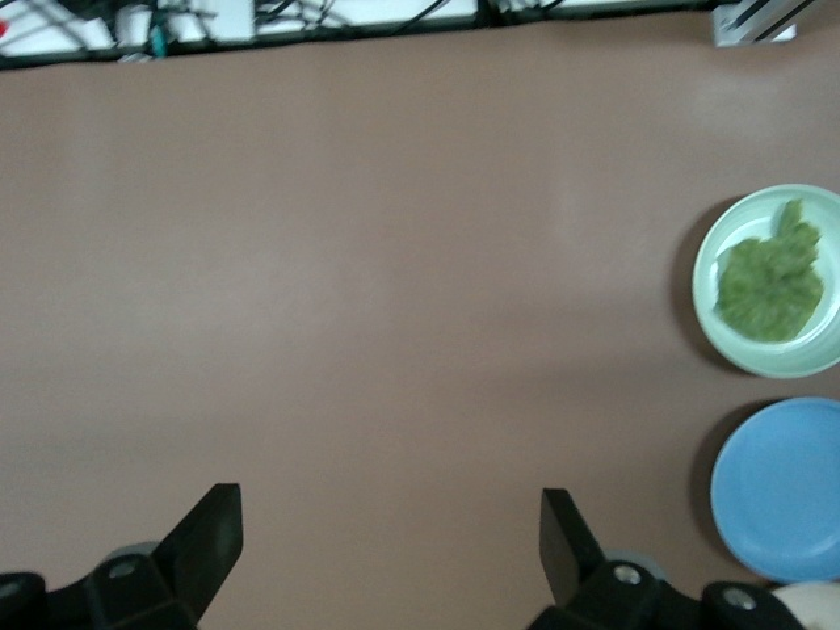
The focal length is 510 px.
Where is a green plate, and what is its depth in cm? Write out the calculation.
Pixel: (806, 355)
Endpoints: (766, 188), (766, 376)
Span in the image = 376 - 188 = 188 px
True span ≈ 19.4 cm
Distance = focal length · true span / span in the image = 510 · 19.4 / 188 = 52.6 cm
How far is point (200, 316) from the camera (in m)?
0.550
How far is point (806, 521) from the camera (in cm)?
54.9
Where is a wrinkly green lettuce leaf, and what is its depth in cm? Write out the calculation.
Pixel: (768, 285)
Endpoints: (725, 322), (816, 249)
Span in the image = √((816 - 725)² + (322 - 249)²) = 117 px
True span ≈ 11.9 cm
Distance = focal length · true span / span in the image = 510 · 11.9 / 117 = 51.9 cm
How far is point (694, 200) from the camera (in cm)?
54.4
